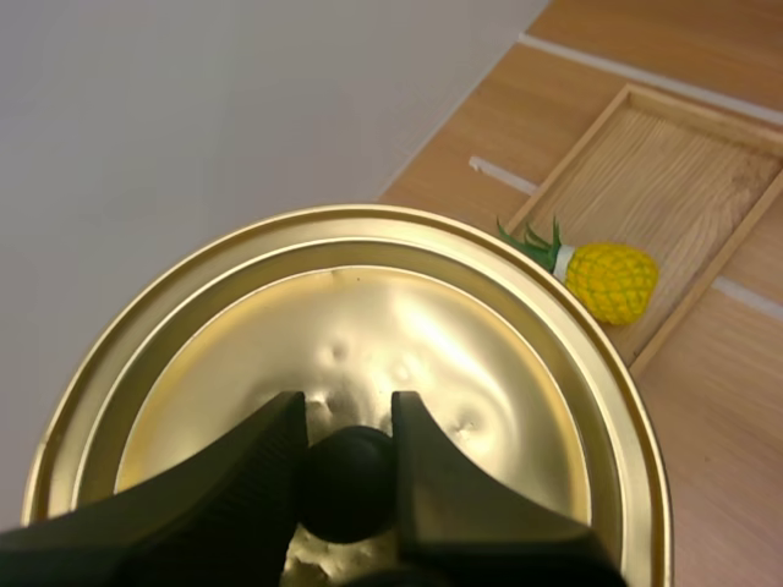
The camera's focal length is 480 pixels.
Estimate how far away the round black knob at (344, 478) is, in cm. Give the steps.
Actual span ~ 2.7 cm
Endpoints: (344, 428), (344, 542)
Apparent span = 542 - 428 = 114 px
Depth = focal length * actual span / apparent span = 480 * 2.7 / 114 = 11.4 cm
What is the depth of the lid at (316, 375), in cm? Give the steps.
Actual span ~ 15.7 cm
Endpoints: (92, 352), (642, 409)
Apparent span = sqrt((642 - 92)**2 + (409 - 352)**2) = 553 px
Depth = focal length * actual span / apparent span = 480 * 15.7 / 553 = 13.6 cm
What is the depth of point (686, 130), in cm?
43.2
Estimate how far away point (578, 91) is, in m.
0.496
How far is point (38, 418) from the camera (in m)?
0.365
